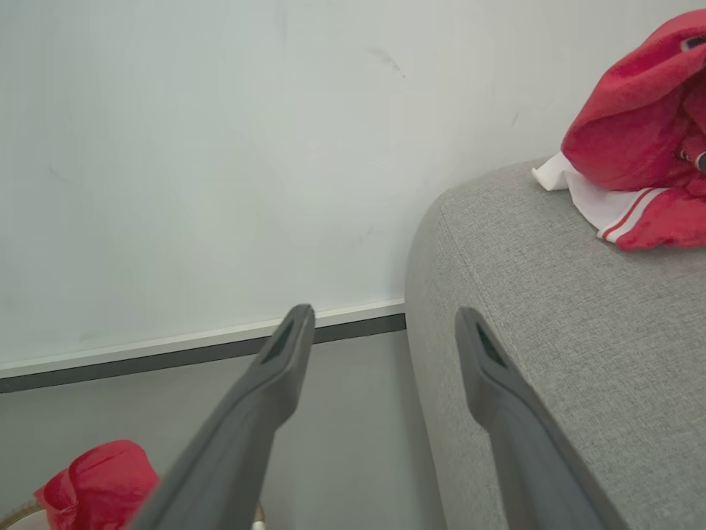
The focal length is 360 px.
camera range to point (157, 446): 0.551 m.
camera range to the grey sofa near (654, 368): 0.143 m.
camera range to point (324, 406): 0.562 m.
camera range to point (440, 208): 0.348 m.
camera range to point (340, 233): 0.554 m.
